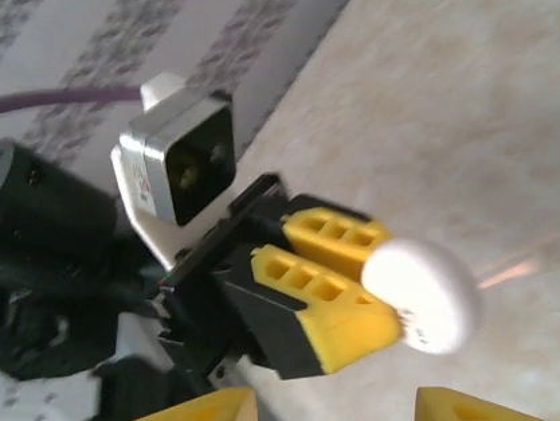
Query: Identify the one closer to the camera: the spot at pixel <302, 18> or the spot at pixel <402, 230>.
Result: spot at pixel <402, 230>
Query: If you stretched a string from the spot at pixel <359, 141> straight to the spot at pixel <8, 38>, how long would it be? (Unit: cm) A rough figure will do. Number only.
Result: 42
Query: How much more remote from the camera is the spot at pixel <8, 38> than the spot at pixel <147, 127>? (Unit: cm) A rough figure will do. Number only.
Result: 44
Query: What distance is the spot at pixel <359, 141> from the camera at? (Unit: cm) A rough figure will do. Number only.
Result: 63
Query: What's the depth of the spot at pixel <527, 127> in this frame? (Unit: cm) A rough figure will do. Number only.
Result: 48
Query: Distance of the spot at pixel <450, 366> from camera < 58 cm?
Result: yes
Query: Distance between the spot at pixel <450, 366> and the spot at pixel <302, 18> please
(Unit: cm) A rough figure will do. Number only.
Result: 59
